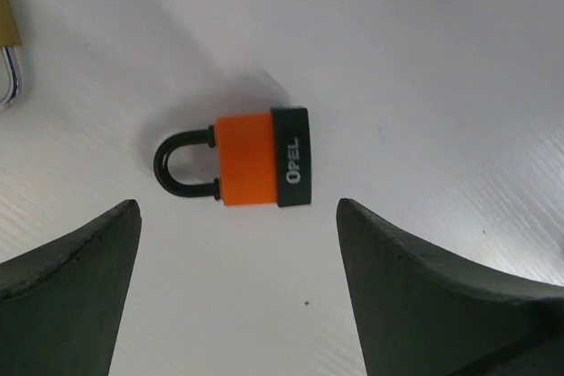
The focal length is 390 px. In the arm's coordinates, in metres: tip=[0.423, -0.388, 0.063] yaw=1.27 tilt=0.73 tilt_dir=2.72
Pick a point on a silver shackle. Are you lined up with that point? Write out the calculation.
Silver shackle: at (15, 77)
Spot straight below the gripper: (232, 190)
Error right in the picture ≈ -0.095 m
Error up in the picture ≈ 0.050 m
Picture right, in the arm's axes = (cos(yaw), sin(yaw)) = (cos(1.27), sin(1.27)) = (0.296, 0.955)
Picture up, in the arm's axes = (-sin(yaw), cos(yaw)) = (-0.955, 0.296)
Move = error right × picture right + error up × picture up = -0.095 × (0.296, 0.955) + 0.050 × (-0.955, 0.296) = (-0.076, -0.076) m
New position = tip + move = (0.423, -0.388) + (-0.076, -0.076) = (0.347, -0.464) m
Length of the move = √((-0.076)² + (-0.076)²) = 0.107 m
Lined up (within 0.02 m)? 0.107 ≥ 0.02, so no
